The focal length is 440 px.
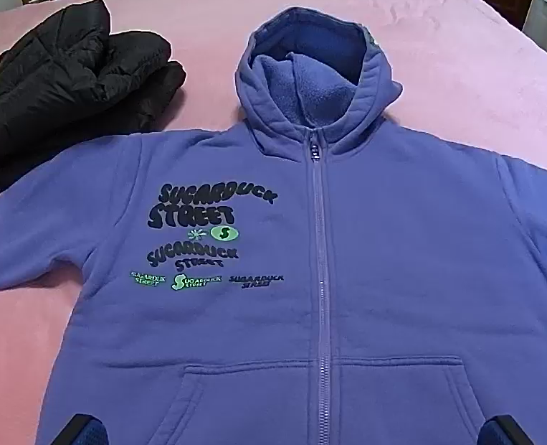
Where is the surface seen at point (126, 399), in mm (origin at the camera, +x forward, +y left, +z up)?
(328, 122, -140)

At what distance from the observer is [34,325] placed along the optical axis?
39.1 centimetres

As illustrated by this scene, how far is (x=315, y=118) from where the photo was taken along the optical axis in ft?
1.940

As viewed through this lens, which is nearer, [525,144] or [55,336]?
[55,336]

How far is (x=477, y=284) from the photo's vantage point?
1.308 feet

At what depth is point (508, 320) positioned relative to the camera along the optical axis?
0.367 meters

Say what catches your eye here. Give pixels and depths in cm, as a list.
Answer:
- purple zip hoodie [319, 325]: 37.4 cm
- folded black padded jacket [68, 95]: 47.8 cm

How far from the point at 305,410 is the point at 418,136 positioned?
1.317 ft

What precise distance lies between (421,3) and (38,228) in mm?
1133

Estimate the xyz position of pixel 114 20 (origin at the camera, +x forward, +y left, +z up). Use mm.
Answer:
(1141, 456, 600)

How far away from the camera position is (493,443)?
0.087 m

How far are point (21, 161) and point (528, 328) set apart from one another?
0.619 meters

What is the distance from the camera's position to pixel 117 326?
379 millimetres

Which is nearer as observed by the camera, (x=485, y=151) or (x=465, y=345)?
(x=465, y=345)

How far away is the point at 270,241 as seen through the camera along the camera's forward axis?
1.484 ft

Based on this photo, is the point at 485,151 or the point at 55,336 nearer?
the point at 55,336

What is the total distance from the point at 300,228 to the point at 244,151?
0.155 meters

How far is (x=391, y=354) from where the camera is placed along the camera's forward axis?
0.349 metres
